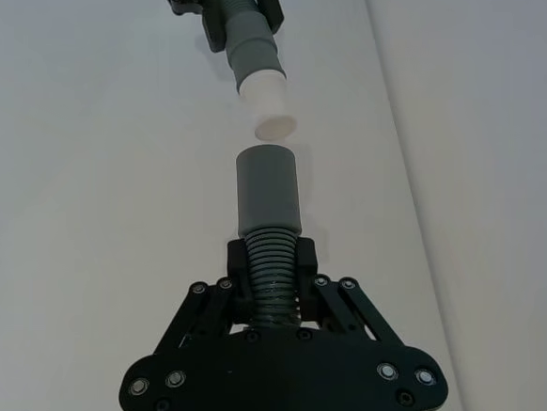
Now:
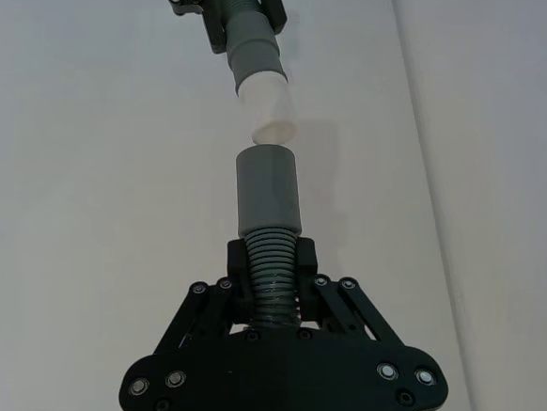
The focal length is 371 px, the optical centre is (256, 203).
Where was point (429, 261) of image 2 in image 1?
[417, 264]
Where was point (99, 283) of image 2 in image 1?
[89, 288]
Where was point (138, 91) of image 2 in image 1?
[129, 98]
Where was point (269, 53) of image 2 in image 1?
[268, 51]
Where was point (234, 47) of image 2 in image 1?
[234, 46]
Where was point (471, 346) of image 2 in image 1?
[460, 347]
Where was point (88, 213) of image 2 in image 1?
[79, 217]
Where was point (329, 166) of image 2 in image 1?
[317, 173]
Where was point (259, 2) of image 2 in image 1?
[256, 3]
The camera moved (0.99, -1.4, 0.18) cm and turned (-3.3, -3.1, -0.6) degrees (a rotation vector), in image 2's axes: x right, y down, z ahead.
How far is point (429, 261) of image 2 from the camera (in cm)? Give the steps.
In image 1: (417, 264)
Lens distortion: small
Corrected for the turn = (417, 264) rotated by (3.3, 3.1, 0.6) degrees = (439, 245)
Parallax in y = 245 - 261 = -16 px
Pixels from centre = 245 - 203 = 42 px
Depth = (focal length * move down - pixels from centre * move ahead) / parallax = (371 * (-1.4) - 42 * 0.18) / (-16) = (-519.4 - 7.56) / (-16) = -526.96 / (-16) = 32.9 cm
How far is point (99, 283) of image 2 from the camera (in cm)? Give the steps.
In image 1: (89, 288)
Lens distortion: small
Corrected for the turn = (89, 288) rotated by (3.3, 3.1, 0.6) degrees = (114, 263)
Parallax in y = 263 - 283 = -20 px
Pixels from centre = 263 - 203 = 60 px
Depth = (focal length * move down - pixels from centre * move ahead) / parallax = (371 * (-1.4) - 60 * 0.18) / (-20) = (-519.4 - 10.8) / (-20) = -530.2 / (-20) = 26.5 cm
